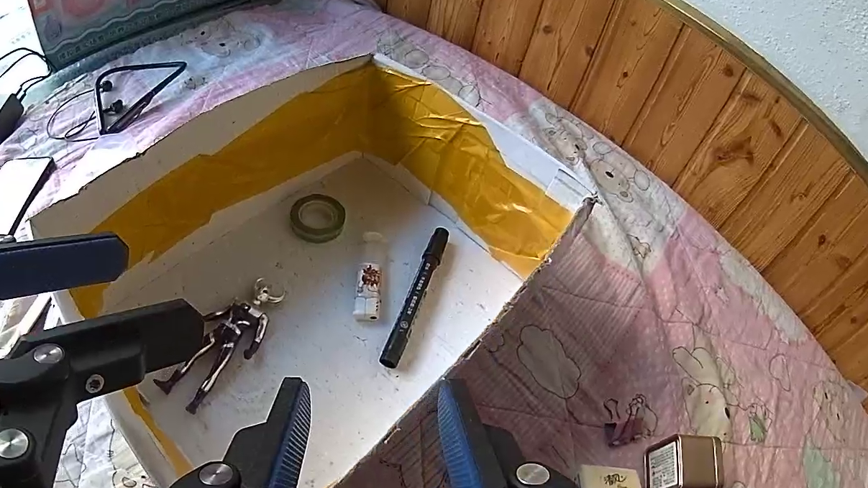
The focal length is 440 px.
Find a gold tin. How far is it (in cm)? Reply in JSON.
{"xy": [686, 461], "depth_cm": 23.9}
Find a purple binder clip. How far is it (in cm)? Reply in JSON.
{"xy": [625, 422], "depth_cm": 28.6}
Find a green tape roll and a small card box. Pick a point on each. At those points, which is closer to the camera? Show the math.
Green tape roll: at (317, 217), depth ≈ 37.8 cm
Small card box: at (610, 483), depth ≈ 24.7 cm
Comparison: 24.7 < 37.8
Answer: small card box
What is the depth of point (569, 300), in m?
0.364
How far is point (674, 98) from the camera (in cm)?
42.0
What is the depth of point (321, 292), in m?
0.342
